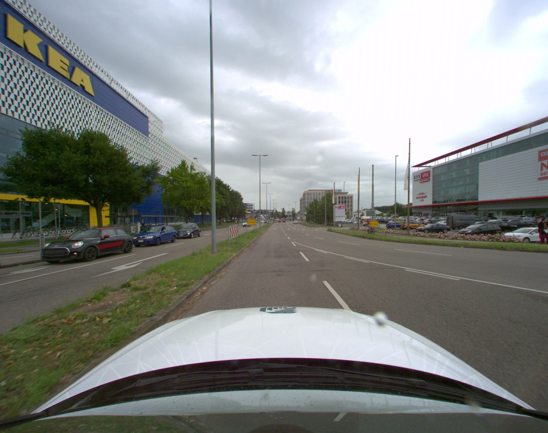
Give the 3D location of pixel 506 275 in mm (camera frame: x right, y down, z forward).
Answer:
(6631, 1650, 6304)

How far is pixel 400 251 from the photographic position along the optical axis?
38.8 feet

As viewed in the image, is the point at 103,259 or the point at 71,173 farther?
the point at 71,173

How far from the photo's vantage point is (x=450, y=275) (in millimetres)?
6374

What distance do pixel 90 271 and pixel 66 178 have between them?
16030 millimetres

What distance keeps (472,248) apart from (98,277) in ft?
59.0

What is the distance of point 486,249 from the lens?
12.2 m

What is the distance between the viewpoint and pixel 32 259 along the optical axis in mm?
10979

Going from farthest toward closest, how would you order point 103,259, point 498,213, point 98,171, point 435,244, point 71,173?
point 498,213, point 98,171, point 71,173, point 435,244, point 103,259

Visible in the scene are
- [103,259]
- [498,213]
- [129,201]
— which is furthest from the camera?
[498,213]

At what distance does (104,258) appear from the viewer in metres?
10.5

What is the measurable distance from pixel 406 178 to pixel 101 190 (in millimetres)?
33246

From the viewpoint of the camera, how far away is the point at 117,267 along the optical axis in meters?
7.79

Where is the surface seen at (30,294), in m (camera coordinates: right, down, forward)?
(-5.53, 1.74, 5.07)

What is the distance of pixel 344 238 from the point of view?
77.7 feet

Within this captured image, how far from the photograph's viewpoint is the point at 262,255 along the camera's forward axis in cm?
1042

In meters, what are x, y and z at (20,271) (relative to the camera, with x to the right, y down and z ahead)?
(-8.85, 1.91, 7.82)

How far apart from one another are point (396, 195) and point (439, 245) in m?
28.4

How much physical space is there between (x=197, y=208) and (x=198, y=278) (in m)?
54.0

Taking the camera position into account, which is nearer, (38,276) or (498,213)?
(38,276)

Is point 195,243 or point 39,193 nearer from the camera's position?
point 195,243

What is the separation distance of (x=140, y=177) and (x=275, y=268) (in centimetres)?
2252

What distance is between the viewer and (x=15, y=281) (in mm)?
6425
